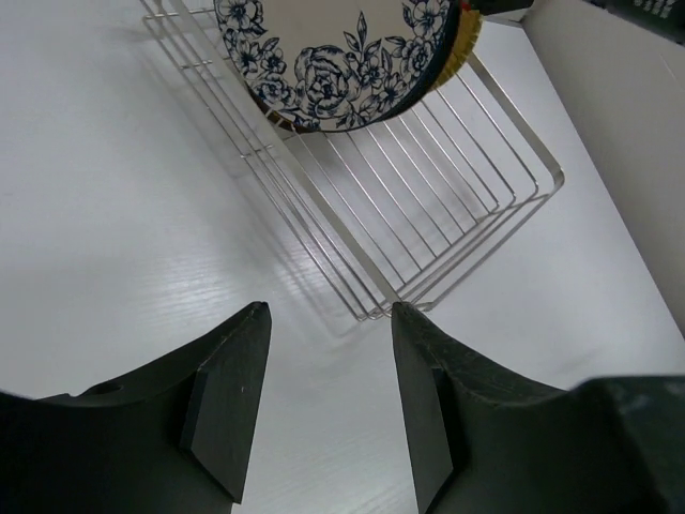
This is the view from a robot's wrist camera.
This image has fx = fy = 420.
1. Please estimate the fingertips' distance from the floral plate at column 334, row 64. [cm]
Measured at the fingertips, my distance to the floral plate is 28.7cm.
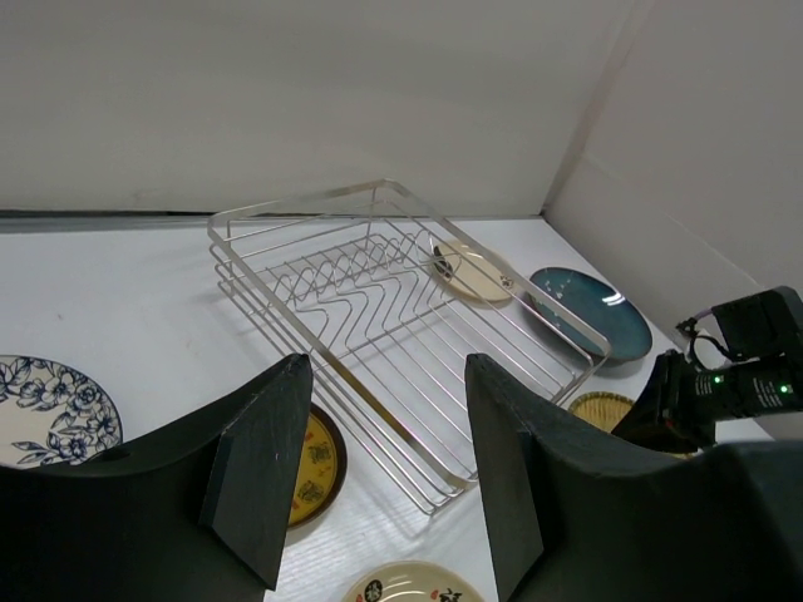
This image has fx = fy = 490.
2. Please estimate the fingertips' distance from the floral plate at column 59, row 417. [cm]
Measured at the fingertips, my distance to the floral plate at column 59, row 417 is 41.3cm.
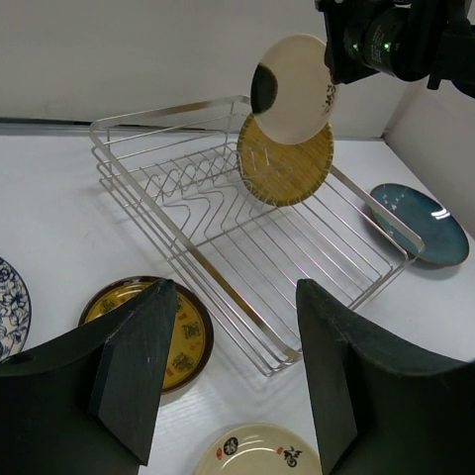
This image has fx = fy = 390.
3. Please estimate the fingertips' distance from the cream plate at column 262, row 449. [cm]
Measured at the fingertips, my distance to the cream plate at column 262, row 449 is 32.2cm.
